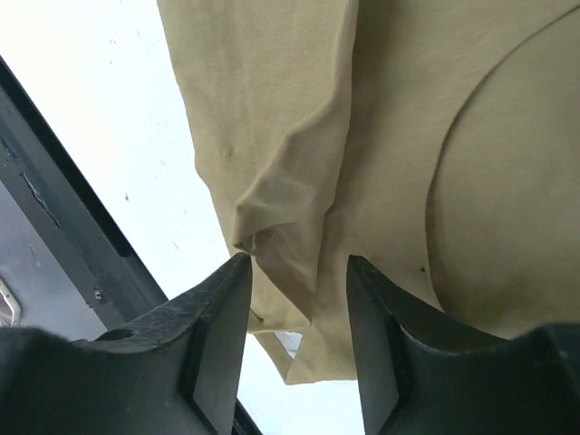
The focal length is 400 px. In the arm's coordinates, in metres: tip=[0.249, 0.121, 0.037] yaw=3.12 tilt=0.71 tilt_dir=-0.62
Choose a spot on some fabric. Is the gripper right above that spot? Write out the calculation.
Fabric: at (445, 138)
Where the gripper would land: (315, 250)
Offset right in the image ≈ 0.040 m
Offset up in the image ≈ 0.050 m
Image right, in the arm's axes = (cos(yaw), sin(yaw)) = (cos(3.12), sin(3.12)) = (-1.000, 0.022)
Image up, in the arm's axes = (-sin(yaw), cos(yaw)) = (-0.022, -1.000)
Move = offset right × image right + offset up × image up = 0.040 × (-1.000, 0.022) + 0.050 × (-0.022, -1.000) = (-0.041, -0.049) m
Target = tip + move = (0.249, 0.121) + (-0.041, -0.049) = (0.208, 0.072) m
Distance to move = √((-0.041)² + (-0.049)²) = 0.064 m
Lined up (within 0.02 m)? 0.064 ≥ 0.02, so no
